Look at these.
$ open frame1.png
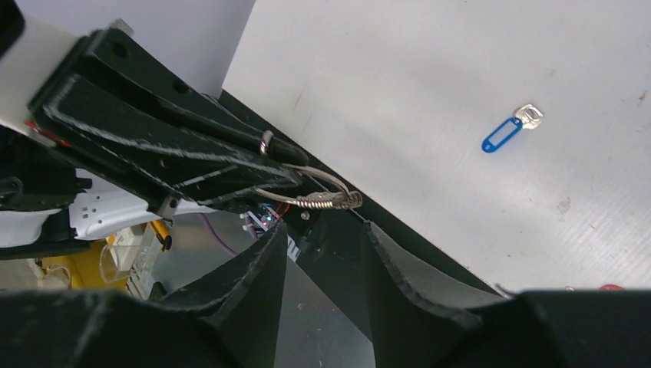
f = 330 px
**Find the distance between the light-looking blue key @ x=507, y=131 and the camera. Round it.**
I'd say 14 inches.

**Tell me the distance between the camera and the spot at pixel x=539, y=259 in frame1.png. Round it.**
It's roughly 14 inches from the lens.

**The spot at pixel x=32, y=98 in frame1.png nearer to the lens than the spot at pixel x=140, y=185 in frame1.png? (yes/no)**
Yes

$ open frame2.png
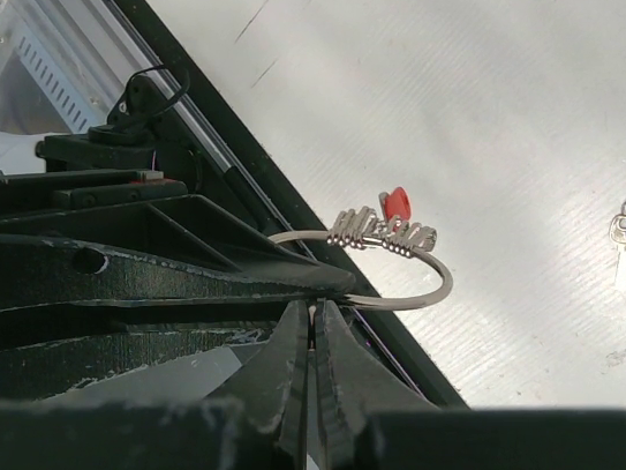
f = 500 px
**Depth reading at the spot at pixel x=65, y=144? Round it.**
Estimated at 14 inches.

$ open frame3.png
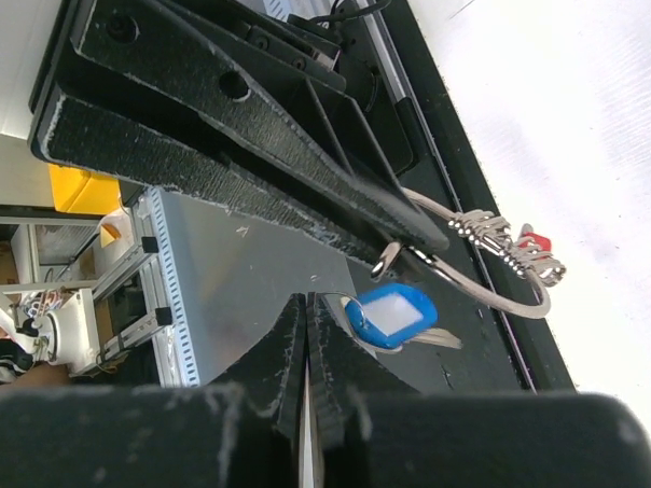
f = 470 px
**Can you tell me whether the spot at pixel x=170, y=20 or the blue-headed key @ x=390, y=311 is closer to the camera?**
Looks like the spot at pixel x=170, y=20.

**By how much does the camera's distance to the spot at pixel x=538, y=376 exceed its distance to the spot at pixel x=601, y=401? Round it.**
13 inches more distance.

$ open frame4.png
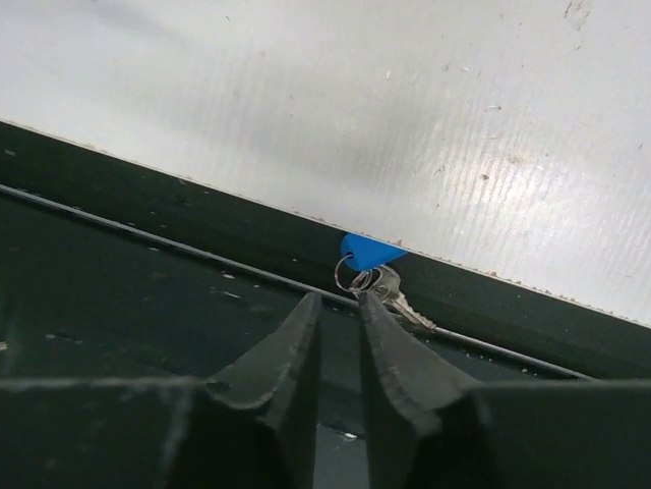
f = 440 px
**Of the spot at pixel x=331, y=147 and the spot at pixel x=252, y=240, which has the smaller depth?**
The spot at pixel x=331, y=147, I think.

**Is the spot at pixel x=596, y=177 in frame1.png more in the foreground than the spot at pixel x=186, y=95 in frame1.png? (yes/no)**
No

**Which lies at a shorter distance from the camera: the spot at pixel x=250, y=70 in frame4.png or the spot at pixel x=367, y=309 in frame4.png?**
It's the spot at pixel x=367, y=309 in frame4.png.

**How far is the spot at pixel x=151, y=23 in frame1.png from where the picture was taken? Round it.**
About 22 inches from the camera.

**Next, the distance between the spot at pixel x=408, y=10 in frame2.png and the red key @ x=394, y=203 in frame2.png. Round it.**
I get 6 inches.

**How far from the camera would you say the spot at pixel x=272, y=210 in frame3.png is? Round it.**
6 inches or so.

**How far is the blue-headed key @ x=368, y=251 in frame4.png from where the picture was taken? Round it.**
The camera is 8 inches from the blue-headed key @ x=368, y=251 in frame4.png.

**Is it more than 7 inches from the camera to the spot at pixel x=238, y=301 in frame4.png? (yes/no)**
Yes

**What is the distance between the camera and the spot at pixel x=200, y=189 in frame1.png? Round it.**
8 inches.

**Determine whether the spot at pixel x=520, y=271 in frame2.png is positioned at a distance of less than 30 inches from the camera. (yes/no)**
Yes

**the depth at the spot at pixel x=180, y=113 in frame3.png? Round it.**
I'd say 6 inches.

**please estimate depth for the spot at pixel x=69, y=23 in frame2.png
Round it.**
Roughly 20 inches.

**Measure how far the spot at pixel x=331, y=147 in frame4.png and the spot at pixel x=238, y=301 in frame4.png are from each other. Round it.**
That's roughly 3 inches.

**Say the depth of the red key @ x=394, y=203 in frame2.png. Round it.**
Close to 16 inches.

